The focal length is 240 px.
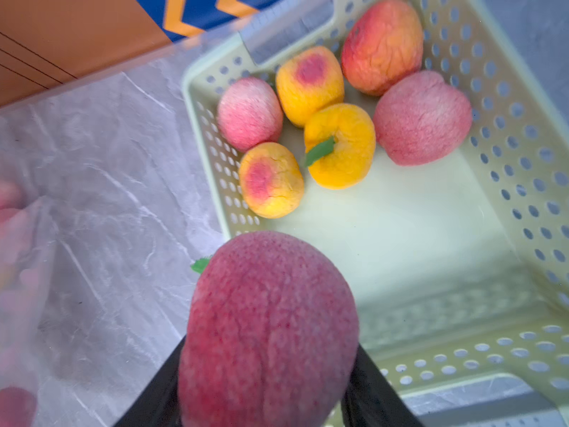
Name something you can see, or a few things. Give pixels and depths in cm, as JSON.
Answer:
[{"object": "green basket", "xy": [489, 147], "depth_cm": 19.2}]

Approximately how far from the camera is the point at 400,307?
0.727 feet

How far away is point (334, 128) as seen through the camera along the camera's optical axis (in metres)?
0.192

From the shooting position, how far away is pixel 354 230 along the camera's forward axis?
235 millimetres

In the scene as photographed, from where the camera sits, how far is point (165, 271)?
0.939 feet

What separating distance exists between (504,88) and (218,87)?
215 mm

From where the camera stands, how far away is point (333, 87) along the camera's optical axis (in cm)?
20.9

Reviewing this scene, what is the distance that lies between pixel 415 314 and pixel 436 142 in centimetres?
13.5

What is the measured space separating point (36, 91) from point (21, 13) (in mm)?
186

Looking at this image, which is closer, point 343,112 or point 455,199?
point 343,112

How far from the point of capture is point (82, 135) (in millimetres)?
347

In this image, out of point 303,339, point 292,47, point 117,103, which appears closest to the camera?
point 303,339

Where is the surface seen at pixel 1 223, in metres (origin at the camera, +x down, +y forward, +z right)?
(0.013, 0.307, -0.394)

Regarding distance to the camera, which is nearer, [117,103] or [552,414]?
[552,414]

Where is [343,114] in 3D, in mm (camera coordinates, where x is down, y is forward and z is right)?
(-73, 192, 46)

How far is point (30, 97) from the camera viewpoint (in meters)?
0.402

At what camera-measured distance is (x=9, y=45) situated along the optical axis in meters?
0.315

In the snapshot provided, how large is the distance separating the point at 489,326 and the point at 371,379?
192mm
